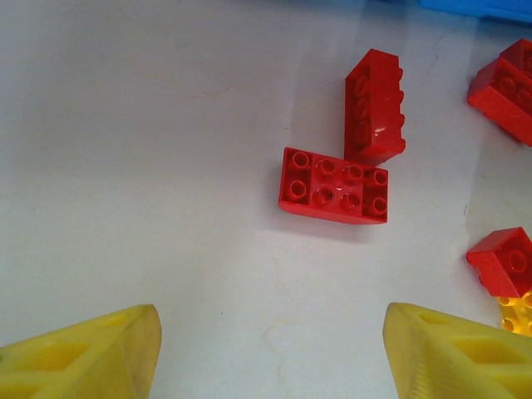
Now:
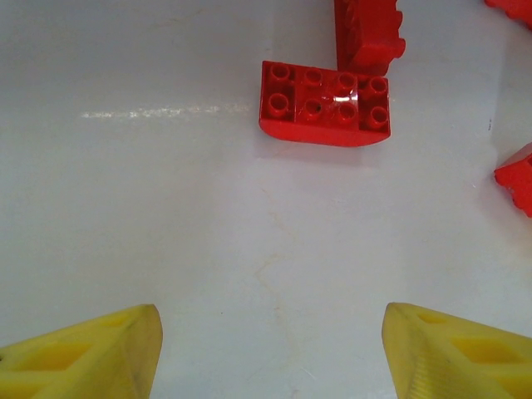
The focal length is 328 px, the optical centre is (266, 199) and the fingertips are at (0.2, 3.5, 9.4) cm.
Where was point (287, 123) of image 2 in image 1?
[303, 207]
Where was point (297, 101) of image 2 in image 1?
[312, 188]
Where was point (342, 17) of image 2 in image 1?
[351, 107]
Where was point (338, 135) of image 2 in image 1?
[344, 218]
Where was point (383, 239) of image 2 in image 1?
[372, 309]
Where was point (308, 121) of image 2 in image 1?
[321, 207]
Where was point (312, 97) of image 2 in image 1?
[325, 185]
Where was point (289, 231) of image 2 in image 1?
[294, 298]
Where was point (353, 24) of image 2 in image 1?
[363, 119]
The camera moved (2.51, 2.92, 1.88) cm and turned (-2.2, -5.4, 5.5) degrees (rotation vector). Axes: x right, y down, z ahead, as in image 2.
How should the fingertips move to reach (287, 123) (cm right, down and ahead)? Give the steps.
In image 1: (303, 207)
Lens distortion: small
Corrected for the turn = (303, 207) rotated by (2.2, 5.4, -5.5) degrees = (335, 189)
Disparity in y = 189 - 123 = 66 px
Pixels from centre = 189 - 199 = -10 px
Depth = (focal length * move down - pixels from centre * move ahead) / disparity = (328 * 2.92 - (-10) * 1.88) / 66 = (957.76 - (-18.8)) / 66 = 976.56 / 66 = 14.8 cm
Right of the camera = (x - centre x) * depth / focal length = (287 - 266) * 14.8 / 328 = 0.9 cm
Down from the camera = (y - centre y) * depth / focal length = (123 - 199) * 14.8 / 328 = -3.4 cm
From the fingertips = (right, down, depth) - fingertips = (0.9, -3.4, 14.8) - (0.2, 3.5, 9.4) = (0.7, -6.9, 5.4) cm
Is that point where the fingertips would close? no
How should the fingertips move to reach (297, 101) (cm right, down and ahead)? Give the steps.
In image 1: (312, 188)
Lens distortion: small
Corrected for the turn = (312, 188) rotated by (2.2, 5.4, -5.5) degrees = (342, 169)
Disparity in y = 169 - 101 = 68 px
Pixels from centre = 169 - 199 = -30 px
Depth = (focal length * move down - pixels from centre * move ahead) / disparity = (328 * 2.92 - (-30) * 1.88) / 68 = (957.76 - (-56.4)) / 68 = 1014.16 / 68 = 14.9 cm
Right of the camera = (x - centre x) * depth / focal length = (297 - 266) * 14.9 / 328 = 1.4 cm
Down from the camera = (y - centre y) * depth / focal length = (101 - 199) * 14.9 / 328 = -4.5 cm
From the fingertips = (right, down, depth) - fingertips = (1.4, -4.5, 14.9) - (0.2, 3.5, 9.4) = (1.2, -8.0, 5.5) cm
Is that point where the fingertips would close? no
